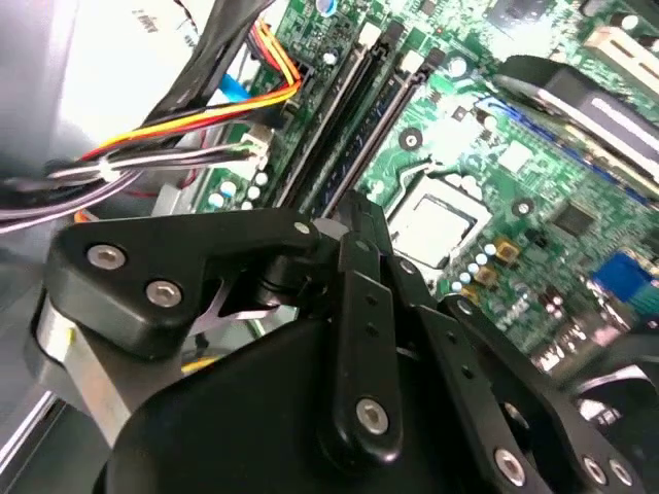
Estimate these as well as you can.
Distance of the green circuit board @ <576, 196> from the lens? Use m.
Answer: 0.22
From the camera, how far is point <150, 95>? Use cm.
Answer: 21
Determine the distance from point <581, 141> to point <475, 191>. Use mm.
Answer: 81
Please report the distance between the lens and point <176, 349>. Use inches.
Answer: 3
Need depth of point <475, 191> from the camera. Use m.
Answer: 0.22
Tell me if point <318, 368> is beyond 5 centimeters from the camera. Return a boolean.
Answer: True
